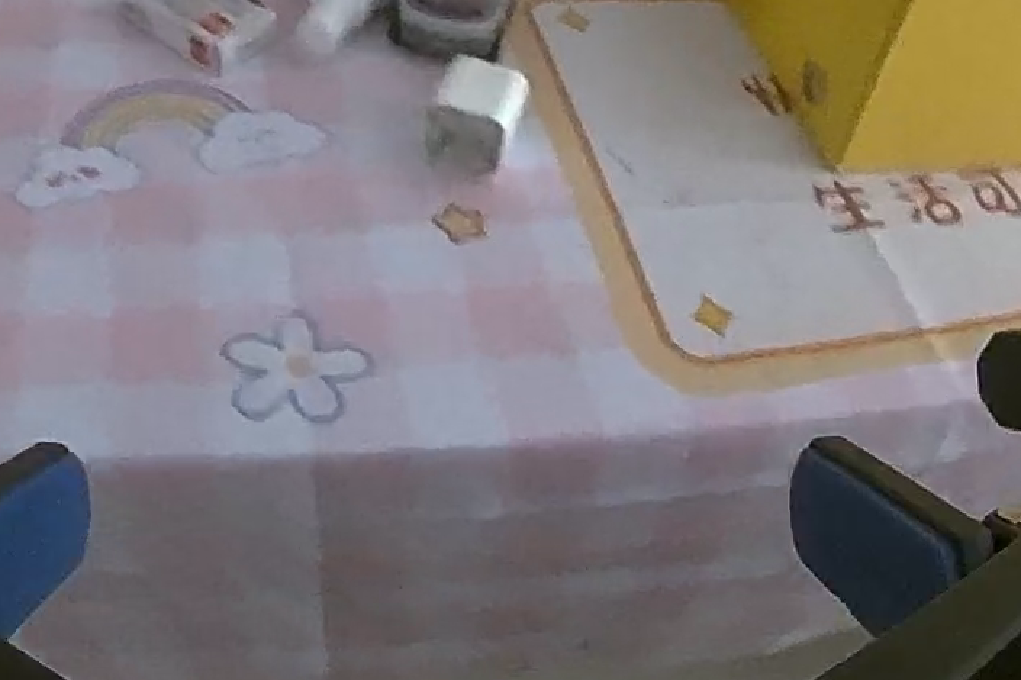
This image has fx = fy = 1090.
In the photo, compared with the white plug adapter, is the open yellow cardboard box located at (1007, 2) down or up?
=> up
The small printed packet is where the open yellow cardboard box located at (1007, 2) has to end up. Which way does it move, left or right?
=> left
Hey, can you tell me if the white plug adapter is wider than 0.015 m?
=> yep
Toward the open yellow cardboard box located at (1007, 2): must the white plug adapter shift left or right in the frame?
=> right
